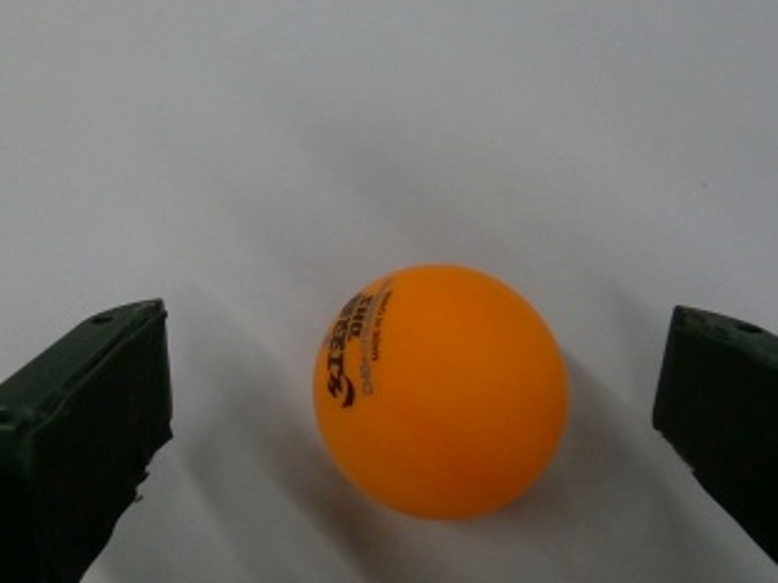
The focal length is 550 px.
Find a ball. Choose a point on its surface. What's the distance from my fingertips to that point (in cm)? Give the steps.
Where the fingertips would meet: pixel (399, 314), depth ≈ 11.2 cm
Ball: pixel (439, 389), depth ≈ 7.3 cm
Forward = object depth - fingertip depth = 7.3 - 11.2 = -3.9 cm
Right of the fingertips ≈ 0.2 cm
Down from the fingertips ≈ 0.8 cm
Distance = sqrt(forward^2 + right^2 + down^2) = sqrt((-3.9)^2 + 0.2^2 + 0.8^2) = 4.0 cm
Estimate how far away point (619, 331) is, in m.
0.112
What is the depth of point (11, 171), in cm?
13.0
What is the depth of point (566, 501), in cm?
10.0
